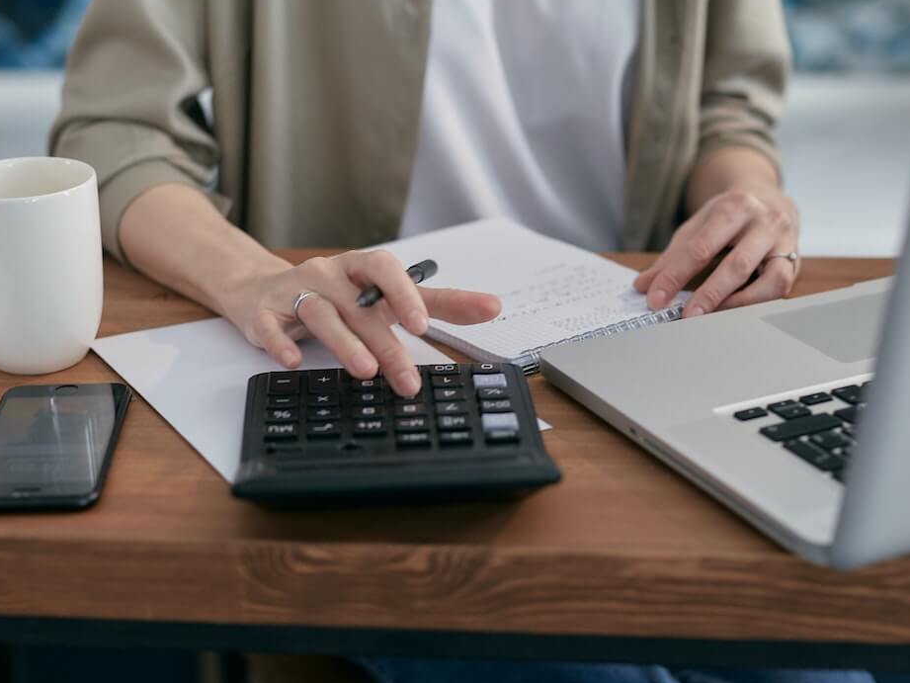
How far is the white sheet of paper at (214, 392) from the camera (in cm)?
69.7
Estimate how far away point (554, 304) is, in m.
0.825
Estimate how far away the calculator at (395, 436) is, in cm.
55.0
